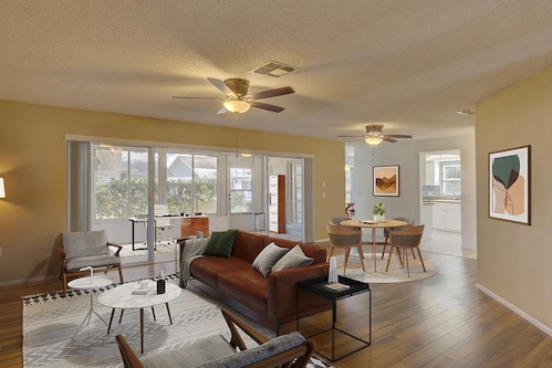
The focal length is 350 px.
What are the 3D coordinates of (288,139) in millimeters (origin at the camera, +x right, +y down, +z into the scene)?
(285, -1042, 8162)

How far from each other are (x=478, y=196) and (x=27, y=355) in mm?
5450

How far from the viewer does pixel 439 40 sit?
2.77m

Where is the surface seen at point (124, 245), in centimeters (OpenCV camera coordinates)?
(-344, 139, 808)

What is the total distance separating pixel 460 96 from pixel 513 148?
987 millimetres

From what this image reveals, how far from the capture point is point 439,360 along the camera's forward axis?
2.89 meters

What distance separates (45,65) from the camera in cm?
342

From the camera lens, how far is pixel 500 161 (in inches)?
168

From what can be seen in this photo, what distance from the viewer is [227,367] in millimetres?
1446

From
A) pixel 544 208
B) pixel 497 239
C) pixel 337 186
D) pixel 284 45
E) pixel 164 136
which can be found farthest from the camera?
pixel 337 186

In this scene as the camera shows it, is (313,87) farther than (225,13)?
Yes

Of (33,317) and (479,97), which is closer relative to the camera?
(33,317)

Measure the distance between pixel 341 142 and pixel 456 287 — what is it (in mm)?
4919

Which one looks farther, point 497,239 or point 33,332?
point 497,239

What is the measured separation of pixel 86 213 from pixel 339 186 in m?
5.83

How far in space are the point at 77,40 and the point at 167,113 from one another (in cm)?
288

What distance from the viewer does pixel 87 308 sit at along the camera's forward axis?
412 cm

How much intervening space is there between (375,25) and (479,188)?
11.3 ft

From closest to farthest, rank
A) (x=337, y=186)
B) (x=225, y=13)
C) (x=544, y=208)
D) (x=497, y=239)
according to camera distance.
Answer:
1. (x=225, y=13)
2. (x=544, y=208)
3. (x=497, y=239)
4. (x=337, y=186)

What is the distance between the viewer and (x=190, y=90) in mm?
4277

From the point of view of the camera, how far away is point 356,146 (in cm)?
965

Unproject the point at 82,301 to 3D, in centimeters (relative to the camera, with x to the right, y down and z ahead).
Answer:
(-236, 142, 438)

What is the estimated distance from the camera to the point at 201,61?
327 centimetres
